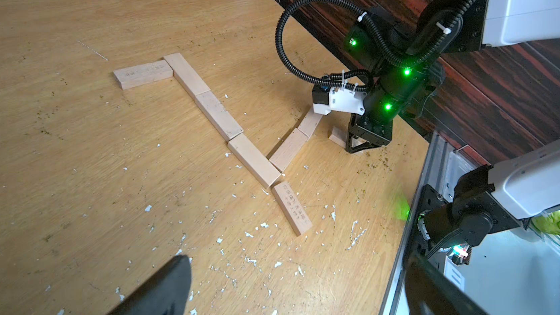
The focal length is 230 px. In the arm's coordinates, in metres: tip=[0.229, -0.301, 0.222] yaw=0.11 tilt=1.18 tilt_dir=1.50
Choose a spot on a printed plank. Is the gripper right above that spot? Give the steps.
Printed plank: pixel (292, 208)
Spot straight below the gripper: (216, 306)
Error right in the picture ~ 0.085 m
Error up in the picture ~ 0.112 m
Picture right, in the arm's axes = (cos(yaw), sin(yaw)) = (cos(0.11), sin(0.11)) = (0.994, 0.110)
Picture up, in the arm's axes = (-sin(yaw), cos(yaw)) = (-0.110, 0.994)
Move = error right * picture right + error up * picture up = 0.085 * (0.994, 0.110) + 0.112 * (-0.110, 0.994) = (0.072, 0.121) m
Target = tip + move = (0.229, -0.301) + (0.072, 0.121) = (0.301, -0.180) m
Distance to move = sqrt(0.072**2 + 0.121**2) = 0.141 m
Lined up (within 0.02 m)? 0.141 >= 0.02, so no
